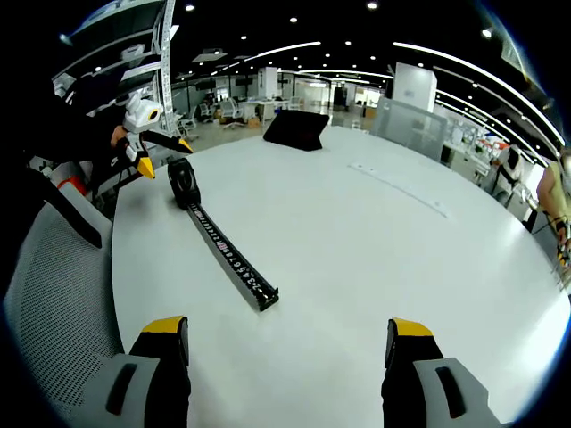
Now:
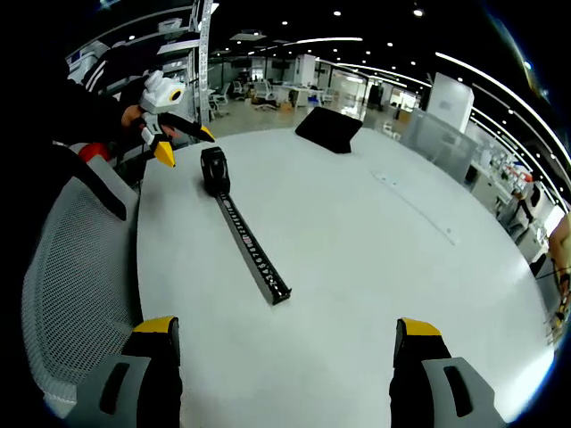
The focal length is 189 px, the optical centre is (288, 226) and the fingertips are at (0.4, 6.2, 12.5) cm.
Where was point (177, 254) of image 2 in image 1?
[151, 270]
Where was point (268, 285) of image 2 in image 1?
[252, 290]
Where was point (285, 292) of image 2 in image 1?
[271, 295]
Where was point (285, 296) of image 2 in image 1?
[272, 298]
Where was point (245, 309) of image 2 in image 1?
[231, 318]
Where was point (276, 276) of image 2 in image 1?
[258, 279]
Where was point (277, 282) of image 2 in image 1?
[261, 284]
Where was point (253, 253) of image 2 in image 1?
[230, 258]
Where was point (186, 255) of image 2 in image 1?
[161, 270]
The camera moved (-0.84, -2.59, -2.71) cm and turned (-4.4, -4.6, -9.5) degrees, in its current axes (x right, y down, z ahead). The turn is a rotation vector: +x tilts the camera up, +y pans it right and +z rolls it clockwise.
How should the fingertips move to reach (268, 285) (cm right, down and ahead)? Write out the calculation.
In image 1: (252, 290)
Lens distortion: small
Without the rotation = (252, 290) rotated by (4.4, 4.6, 9.5) degrees = (260, 268)
Parallax in y = 268 - 285 = -17 px
Pixels from centre = 268 - 226 = 42 px
Depth = (focal length * move down - pixels from centre * move ahead) / parallax = (189 * (-2.59) - 42 * (-2.71)) / (-17) = (-489.51 - (-113.82)) / (-17) = -375.69 / (-17) = 22.1 cm
Right of the camera: about -2.3 cm
Down from the camera: about 7.2 cm
Offset = (right, down, depth) - fingertips = (-2.3, 7.2, 22.1) - (0.4, 6.2, 12.5) = (-2.7, 1.0, 9.6) cm
Between the fingers? no
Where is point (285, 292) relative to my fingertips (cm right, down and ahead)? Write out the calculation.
In image 1: (271, 295)
Lens distortion: small
Without the rotation = (271, 295) rotated by (4.4, 4.6, 9.5) degrees = (277, 276)
Parallax in y = 276 - 292 = -16 px
Pixels from centre = 276 - 226 = 50 px
Depth = (focal length * move down - pixels from centre * move ahead) / parallax = (189 * (-2.59) - 50 * (-2.71)) / (-16) = (-489.51 - (-135.5)) / (-16) = -354.01 / (-16) = 22.1 cm
Right of the camera: about -0.4 cm
Down from the camera: about 8.1 cm
Offset = (right, down, depth) - fingertips = (-0.4, 8.1, 22.1) - (0.4, 6.2, 12.5) = (-0.8, 1.9, 9.6) cm
Between the fingers? no
